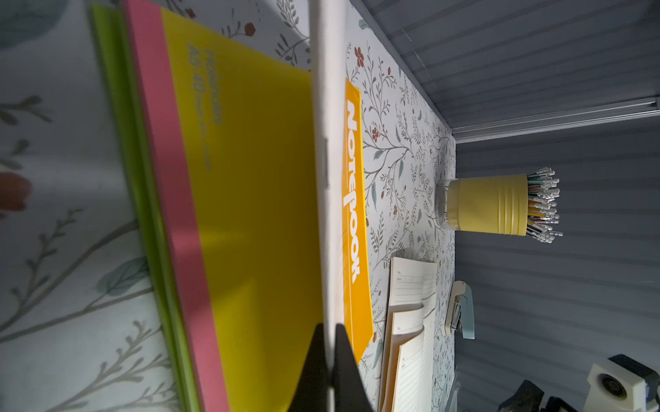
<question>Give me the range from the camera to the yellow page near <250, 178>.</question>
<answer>approximately 109mm</answer>
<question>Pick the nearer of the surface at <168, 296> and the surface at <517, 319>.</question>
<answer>the surface at <168, 296></answer>
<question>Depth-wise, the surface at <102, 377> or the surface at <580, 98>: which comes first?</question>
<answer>the surface at <102, 377></answer>
